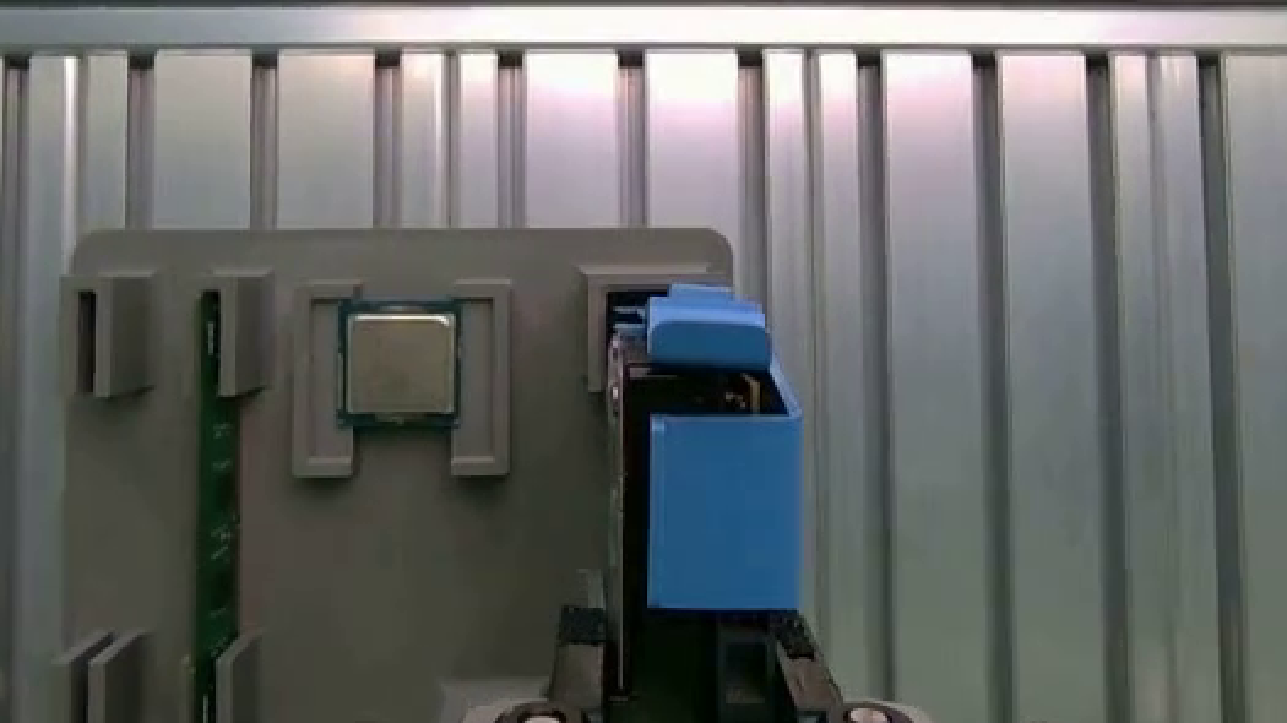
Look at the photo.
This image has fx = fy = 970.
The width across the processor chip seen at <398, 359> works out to 3.4 centimetres.
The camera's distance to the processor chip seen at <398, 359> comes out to 28.9 centimetres.
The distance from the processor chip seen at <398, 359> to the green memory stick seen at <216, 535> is 7.3 centimetres.
